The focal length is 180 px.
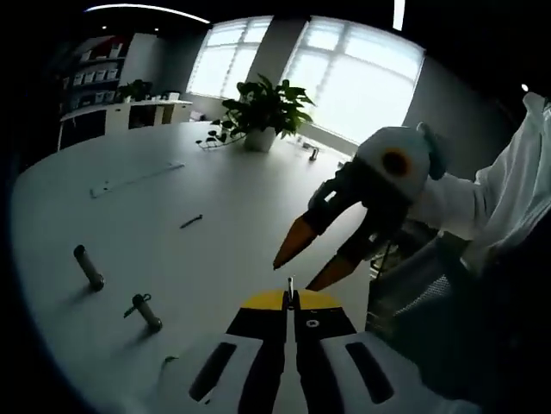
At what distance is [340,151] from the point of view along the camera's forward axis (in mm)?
2230

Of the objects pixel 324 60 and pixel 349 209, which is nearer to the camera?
pixel 349 209

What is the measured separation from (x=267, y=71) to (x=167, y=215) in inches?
109.75

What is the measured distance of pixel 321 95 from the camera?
6.855 feet

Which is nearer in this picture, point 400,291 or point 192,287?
point 192,287

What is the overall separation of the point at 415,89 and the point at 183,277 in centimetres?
275.5

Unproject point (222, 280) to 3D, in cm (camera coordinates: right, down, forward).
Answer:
(-9.1, 9.9, 23.2)

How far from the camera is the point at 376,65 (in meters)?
1.62

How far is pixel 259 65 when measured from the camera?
213.6 centimetres

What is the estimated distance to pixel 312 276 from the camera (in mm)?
293

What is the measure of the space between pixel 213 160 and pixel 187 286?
0.47 m

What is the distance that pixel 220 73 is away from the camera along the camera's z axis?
2.54 meters

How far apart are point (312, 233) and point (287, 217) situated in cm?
26.5

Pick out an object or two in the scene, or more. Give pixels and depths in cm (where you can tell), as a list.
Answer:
- potted plant [263, 108]: 69.1 cm
- upright metal pin [88, 267]
- thin cotter pin [291, 285]
- loose cotter pin [191, 222]: 30.2 cm
- white power strip [137, 179]: 33.7 cm

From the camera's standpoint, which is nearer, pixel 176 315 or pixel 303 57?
pixel 176 315

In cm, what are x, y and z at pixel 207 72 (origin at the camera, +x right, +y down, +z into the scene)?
(-161.2, -276.0, 262.8)

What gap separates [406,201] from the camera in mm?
145

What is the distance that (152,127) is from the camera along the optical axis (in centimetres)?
71.9
